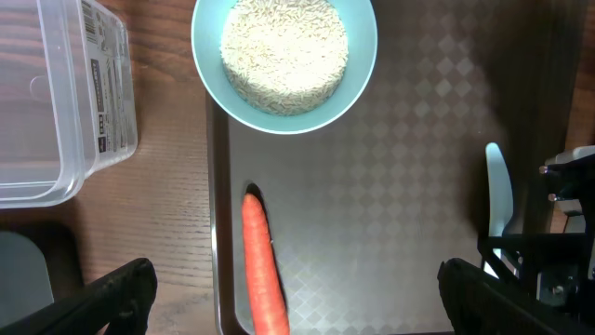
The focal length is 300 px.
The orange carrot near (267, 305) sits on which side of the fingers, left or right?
left
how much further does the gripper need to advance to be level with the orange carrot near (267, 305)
about 103 mm
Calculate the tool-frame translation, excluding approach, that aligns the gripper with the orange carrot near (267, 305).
left 27 mm, then down 141 mm
